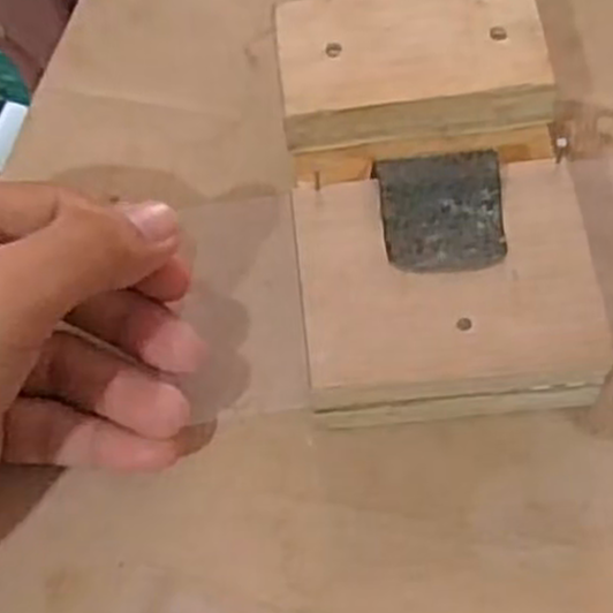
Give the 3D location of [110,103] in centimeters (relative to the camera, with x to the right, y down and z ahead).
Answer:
(-6.6, -6.9, 31.9)

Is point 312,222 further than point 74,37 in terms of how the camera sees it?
No

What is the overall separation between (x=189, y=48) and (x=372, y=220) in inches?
4.71

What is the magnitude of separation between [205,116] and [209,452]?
11.7cm

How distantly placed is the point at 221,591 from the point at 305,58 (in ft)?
0.502

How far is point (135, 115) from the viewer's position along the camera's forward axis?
31.7 cm

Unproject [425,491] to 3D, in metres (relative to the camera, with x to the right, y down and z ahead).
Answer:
(0.033, 0.051, 0.254)

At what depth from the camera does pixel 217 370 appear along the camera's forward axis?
274 millimetres

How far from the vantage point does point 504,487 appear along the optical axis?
253 millimetres

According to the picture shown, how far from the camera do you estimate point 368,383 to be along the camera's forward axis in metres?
0.233

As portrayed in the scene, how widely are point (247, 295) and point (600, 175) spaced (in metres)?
0.118

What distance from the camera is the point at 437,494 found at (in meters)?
0.253

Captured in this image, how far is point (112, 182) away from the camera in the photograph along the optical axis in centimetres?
30.3

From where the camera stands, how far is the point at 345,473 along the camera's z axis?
10.11 inches

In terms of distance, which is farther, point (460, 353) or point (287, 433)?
point (287, 433)

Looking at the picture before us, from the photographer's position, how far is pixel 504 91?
26.9 cm

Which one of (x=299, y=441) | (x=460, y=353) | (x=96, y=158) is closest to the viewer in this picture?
(x=460, y=353)

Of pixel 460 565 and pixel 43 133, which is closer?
pixel 460 565

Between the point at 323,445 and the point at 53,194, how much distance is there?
0.328ft

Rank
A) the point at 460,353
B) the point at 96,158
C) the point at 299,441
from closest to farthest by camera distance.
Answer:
the point at 460,353 → the point at 299,441 → the point at 96,158

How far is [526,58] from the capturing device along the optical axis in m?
0.270

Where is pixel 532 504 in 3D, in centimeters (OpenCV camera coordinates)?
(6.1, 5.4, 25.0)

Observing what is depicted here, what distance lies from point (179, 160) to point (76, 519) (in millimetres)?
119
